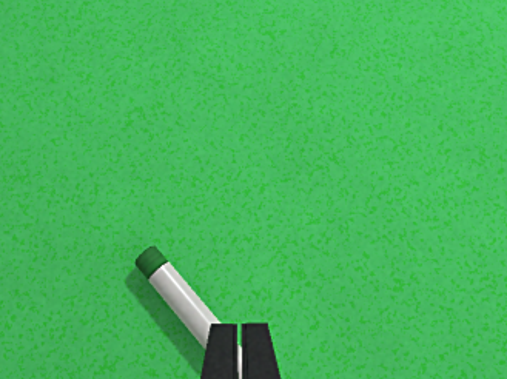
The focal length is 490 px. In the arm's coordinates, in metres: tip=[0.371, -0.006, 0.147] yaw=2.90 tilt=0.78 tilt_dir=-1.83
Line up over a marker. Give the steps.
Marker: pixel (187, 305)
Where the gripper would land if lowered straight down: (235, 336)
Offset right in the picture ≈ -0.023 m
Offset up in the picture ≈ 0.014 m
Picture right, in the arm's axes = (cos(yaw), sin(yaw)) = (cos(2.90), sin(2.90)) = (-0.971, 0.239)
Picture up, in the arm's axes = (-sin(yaw), cos(yaw)) = (-0.239, -0.971)
Move = offset right × picture right + offset up × picture up = -0.023 × (-0.971, 0.239) + 0.014 × (-0.239, -0.971) = (0.019, -0.019) m
Goal = tip + move = (0.371, -0.006) + (0.019, -0.019) = (0.390, -0.025) m
Distance to move = √(0.019² + (-0.019)²) = 0.027 m
Lined up before moving (within 0.02 m)? 0.027 ≥ 0.02, so no
